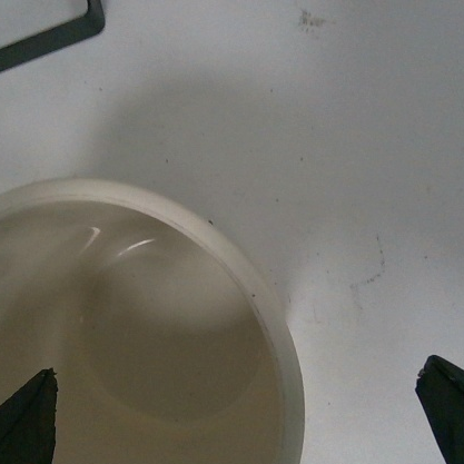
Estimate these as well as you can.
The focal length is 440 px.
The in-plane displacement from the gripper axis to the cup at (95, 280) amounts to 1.7in to the left and 0.9in down.
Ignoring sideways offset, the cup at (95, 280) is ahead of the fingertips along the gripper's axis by 3.0in.
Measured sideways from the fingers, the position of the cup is 1.7in to the left.
